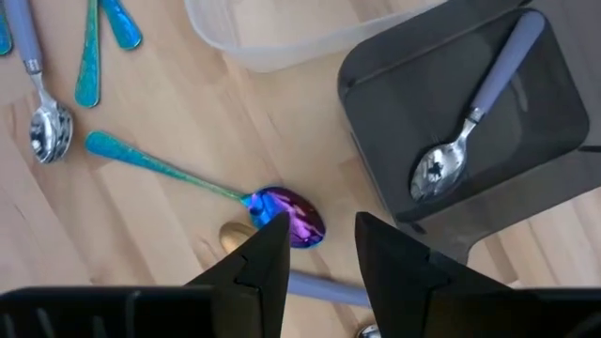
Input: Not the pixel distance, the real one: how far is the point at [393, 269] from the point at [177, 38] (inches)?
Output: 9.4 in
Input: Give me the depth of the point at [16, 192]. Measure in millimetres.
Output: 247 mm
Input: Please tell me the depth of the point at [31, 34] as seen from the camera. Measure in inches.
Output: 9.3 in
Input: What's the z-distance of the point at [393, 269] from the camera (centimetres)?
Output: 7.7 cm
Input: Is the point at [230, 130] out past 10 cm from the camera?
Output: yes
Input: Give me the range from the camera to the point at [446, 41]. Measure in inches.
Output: 9.2 in
